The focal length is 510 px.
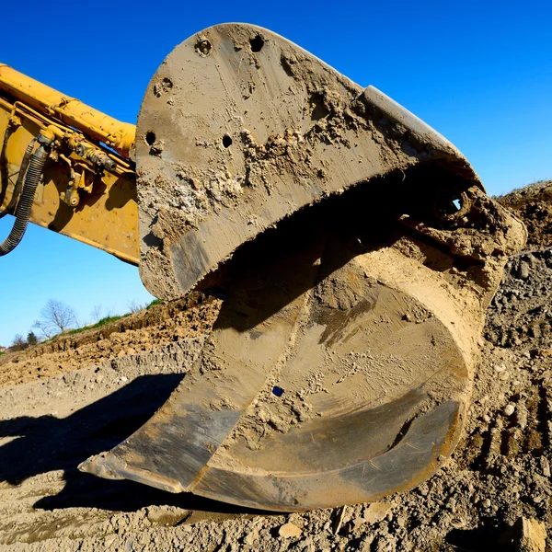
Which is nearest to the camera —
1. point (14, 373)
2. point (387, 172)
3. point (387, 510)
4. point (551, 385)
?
point (387, 172)

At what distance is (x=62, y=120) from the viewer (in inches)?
125

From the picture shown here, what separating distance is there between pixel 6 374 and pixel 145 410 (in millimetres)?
5381

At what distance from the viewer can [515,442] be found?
2465 millimetres

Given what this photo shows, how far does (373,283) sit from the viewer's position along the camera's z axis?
2.41 meters

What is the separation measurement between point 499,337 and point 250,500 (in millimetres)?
2363

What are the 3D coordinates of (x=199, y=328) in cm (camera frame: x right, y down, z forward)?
(-127, 87, 834)

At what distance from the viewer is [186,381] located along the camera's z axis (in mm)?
2650

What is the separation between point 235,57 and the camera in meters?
2.12

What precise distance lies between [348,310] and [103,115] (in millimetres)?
2002

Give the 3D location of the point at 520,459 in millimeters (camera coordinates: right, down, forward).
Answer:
(1129, 848, 2334)

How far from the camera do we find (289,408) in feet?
8.36

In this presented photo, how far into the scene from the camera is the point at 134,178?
302cm

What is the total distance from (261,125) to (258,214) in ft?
1.22

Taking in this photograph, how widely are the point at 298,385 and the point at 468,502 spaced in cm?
92

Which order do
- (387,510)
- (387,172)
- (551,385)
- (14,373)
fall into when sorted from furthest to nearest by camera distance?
(14,373), (551,385), (387,510), (387,172)

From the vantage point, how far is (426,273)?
8.23 ft

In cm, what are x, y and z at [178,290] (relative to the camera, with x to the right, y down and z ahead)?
(-45, 7, 232)

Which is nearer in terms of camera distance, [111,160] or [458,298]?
[458,298]

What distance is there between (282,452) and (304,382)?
389 millimetres

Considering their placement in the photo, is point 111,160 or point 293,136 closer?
point 293,136

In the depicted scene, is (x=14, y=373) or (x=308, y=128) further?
(x=14, y=373)

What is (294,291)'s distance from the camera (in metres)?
2.54
